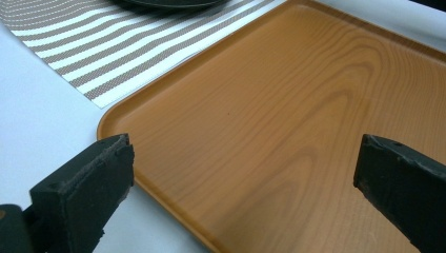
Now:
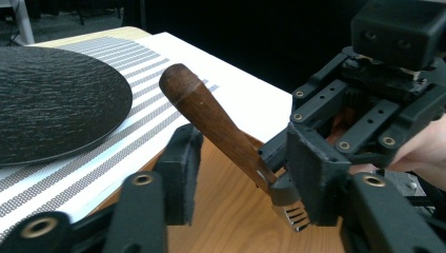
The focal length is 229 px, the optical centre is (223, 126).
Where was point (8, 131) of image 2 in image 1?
out of view
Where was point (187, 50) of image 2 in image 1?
out of view
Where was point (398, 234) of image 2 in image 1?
on the gripper
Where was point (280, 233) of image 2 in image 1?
[370, 70]
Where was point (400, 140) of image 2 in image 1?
out of view
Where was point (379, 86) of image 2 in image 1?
out of view
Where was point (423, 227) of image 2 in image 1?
on the gripper
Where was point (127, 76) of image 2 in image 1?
out of view
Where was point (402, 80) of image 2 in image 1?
out of view
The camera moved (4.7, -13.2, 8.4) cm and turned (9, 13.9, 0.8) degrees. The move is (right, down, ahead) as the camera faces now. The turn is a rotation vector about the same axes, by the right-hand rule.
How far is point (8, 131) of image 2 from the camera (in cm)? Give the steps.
Match in image 1: out of view, so can't triangulate
Depth ≈ 22.6 cm
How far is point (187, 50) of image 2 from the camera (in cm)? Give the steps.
Match in image 1: out of view, so can't triangulate
Depth ≈ 49.6 cm
